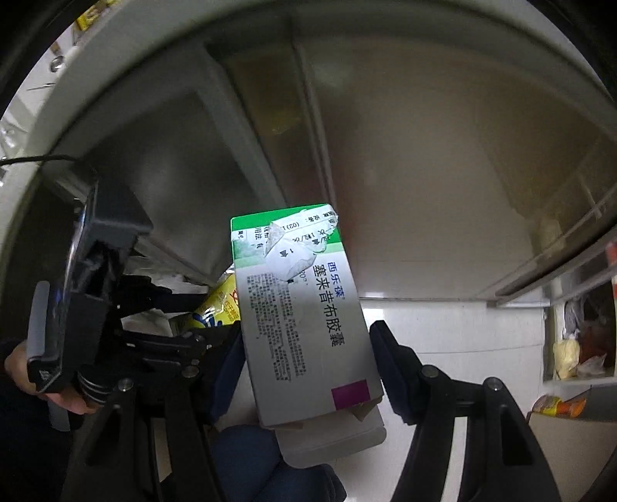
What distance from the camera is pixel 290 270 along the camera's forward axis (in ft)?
0.337

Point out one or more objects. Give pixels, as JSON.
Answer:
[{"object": "orange wrapper", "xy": [558, 406]}]

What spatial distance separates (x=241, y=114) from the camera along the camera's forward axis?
13.2 centimetres

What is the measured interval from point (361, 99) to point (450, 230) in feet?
0.685

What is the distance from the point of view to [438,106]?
10.7 centimetres

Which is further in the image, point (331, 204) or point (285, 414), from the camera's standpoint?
point (331, 204)

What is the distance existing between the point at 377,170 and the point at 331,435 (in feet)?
0.624

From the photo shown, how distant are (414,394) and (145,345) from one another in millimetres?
139

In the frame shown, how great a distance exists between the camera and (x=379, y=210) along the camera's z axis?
24.1 cm

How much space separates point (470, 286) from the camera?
45.9 centimetres

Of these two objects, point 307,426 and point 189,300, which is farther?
point 189,300

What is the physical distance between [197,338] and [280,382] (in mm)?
85

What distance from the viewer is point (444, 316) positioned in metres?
0.605

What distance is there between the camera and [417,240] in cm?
29.3

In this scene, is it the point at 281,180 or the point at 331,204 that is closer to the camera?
the point at 281,180

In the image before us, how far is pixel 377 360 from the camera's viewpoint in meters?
0.091

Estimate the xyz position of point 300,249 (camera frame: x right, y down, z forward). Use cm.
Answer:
(-0.4, -0.6, 10.7)

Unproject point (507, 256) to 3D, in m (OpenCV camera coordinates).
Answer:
(0.328, -0.012, 0.290)
